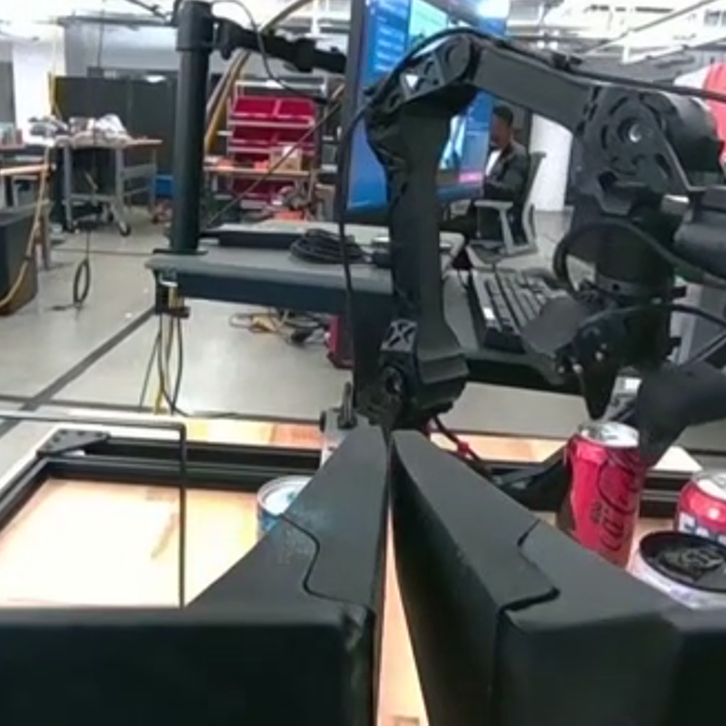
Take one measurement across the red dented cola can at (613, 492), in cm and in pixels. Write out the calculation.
Physical size ≈ 5.4 cm
Edge pixels: (572, 485), (640, 498)
Size in pixels = sqrt((640 - 572)^2 + (498 - 485)^2) = 69 px
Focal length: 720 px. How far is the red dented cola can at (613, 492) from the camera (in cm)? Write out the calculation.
Distance = focal length * physical size / size in pixels = 720 * 5.4 / 69 = 56.3 cm
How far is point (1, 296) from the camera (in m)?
4.266
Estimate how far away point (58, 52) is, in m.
5.135
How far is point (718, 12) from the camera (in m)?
4.512
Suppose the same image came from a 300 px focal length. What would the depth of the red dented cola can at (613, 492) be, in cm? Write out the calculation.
Distance = focal length * physical size / size in pixels = 300 * 5.4 / 69 = 23.5 cm
